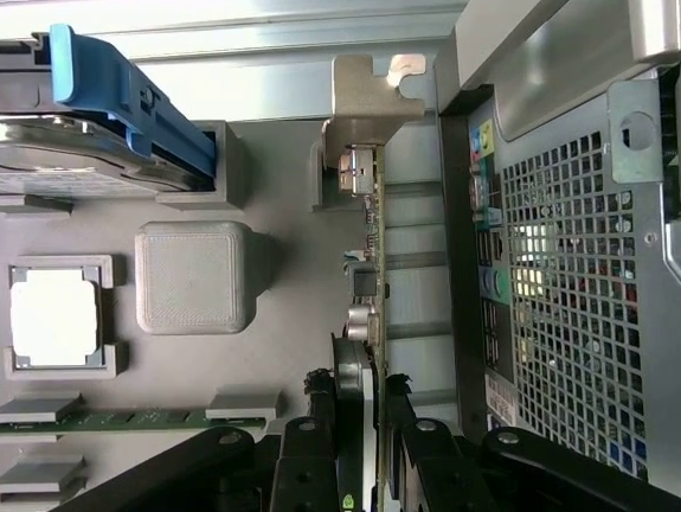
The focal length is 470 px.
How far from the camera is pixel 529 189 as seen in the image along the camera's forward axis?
7.25 inches

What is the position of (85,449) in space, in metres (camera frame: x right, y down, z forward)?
(-0.142, 0.108, 0.257)

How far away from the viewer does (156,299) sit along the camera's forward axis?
0.12 meters

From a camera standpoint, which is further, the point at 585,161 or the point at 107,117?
the point at 585,161

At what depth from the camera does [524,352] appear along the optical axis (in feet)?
0.66

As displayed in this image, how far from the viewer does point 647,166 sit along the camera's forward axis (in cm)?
11.1

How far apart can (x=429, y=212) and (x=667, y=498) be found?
0.647 ft

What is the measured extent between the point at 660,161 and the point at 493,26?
0.09 meters

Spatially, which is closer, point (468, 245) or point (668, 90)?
point (668, 90)

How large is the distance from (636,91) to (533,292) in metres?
0.10

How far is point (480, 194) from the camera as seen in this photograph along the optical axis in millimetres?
235

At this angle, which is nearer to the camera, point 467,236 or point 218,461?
point 218,461

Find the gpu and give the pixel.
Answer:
[367,263]

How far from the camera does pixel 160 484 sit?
0.08 m

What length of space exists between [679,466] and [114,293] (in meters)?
0.25

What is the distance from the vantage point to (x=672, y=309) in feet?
0.37

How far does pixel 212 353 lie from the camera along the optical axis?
0.26m

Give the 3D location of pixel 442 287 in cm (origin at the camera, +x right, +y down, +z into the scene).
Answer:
(5.8, 1.8, 26.7)
